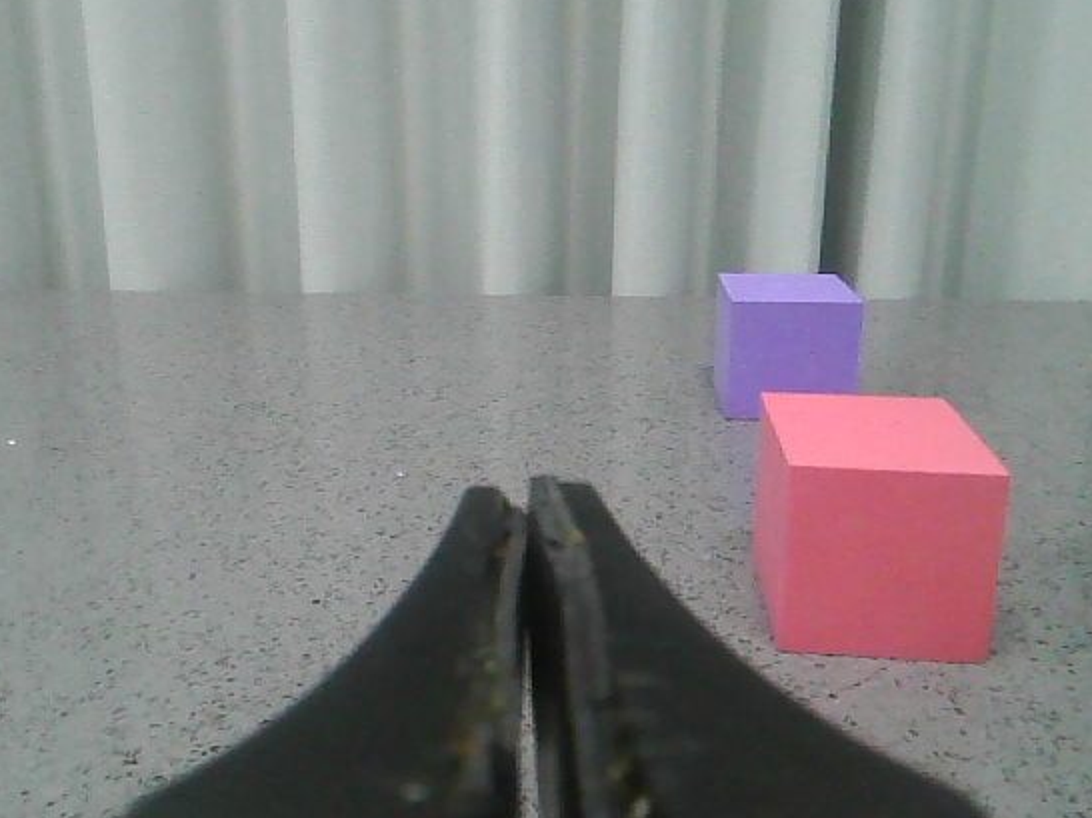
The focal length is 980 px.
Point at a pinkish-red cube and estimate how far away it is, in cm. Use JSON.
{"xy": [879, 515], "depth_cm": 28.1}
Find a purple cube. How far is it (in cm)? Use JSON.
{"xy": [787, 335], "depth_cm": 46.8}
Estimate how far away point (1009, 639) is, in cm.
30.3
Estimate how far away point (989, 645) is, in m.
0.288
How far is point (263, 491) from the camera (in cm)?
40.7
